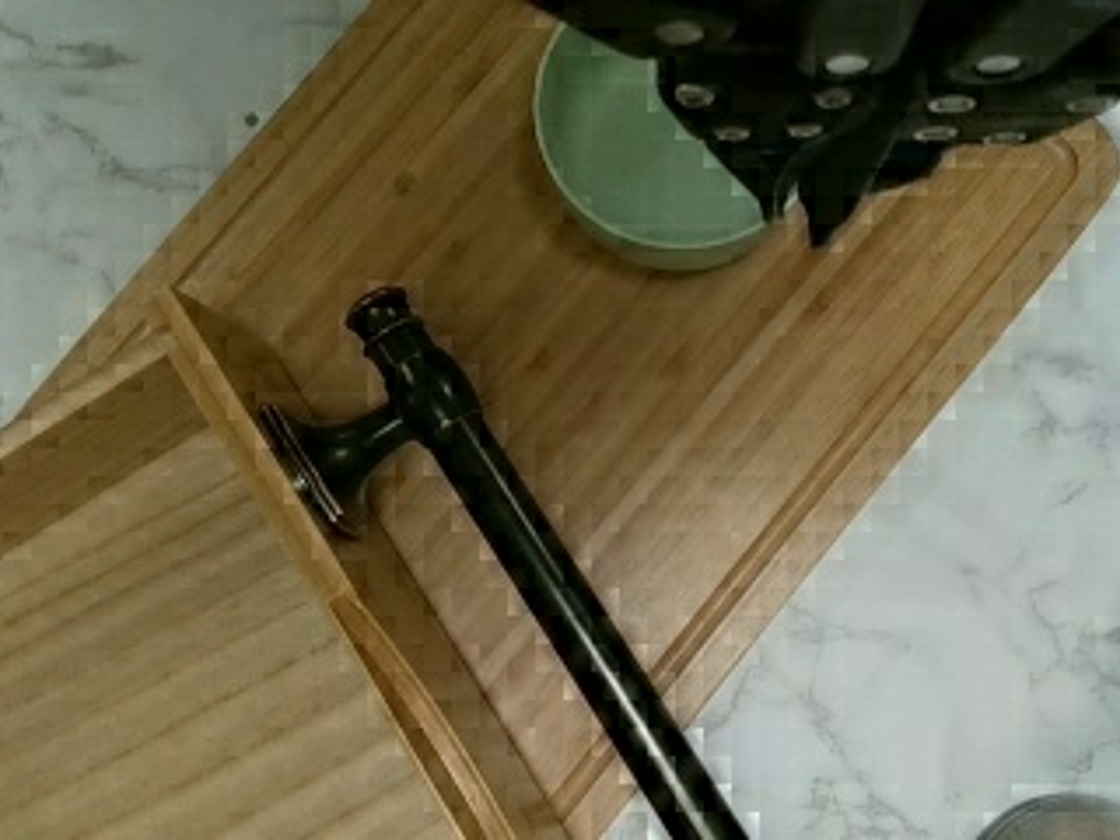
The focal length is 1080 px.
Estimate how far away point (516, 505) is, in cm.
37.9
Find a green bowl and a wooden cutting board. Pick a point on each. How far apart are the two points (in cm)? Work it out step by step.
Green bowl: at (663, 204), depth ≈ 45.2 cm
Wooden cutting board: at (715, 400), depth ≈ 44.3 cm
Offset across the image ≈ 8.5 cm
Depth offset = 45.2 - 44.3 = 0.9 cm
Straight-line distance = √(offset across the image² + depth offset²) = √(8.5² + 0.9²) = 8.5 cm
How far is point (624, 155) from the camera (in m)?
0.456
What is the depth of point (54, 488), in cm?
40.0
